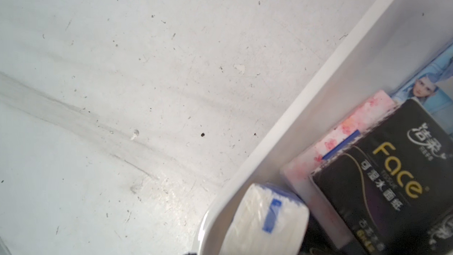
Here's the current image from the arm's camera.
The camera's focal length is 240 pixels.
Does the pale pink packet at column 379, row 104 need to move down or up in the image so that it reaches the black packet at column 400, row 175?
down

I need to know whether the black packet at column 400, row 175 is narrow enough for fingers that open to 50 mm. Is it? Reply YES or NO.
NO

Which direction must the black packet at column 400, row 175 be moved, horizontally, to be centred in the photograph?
left

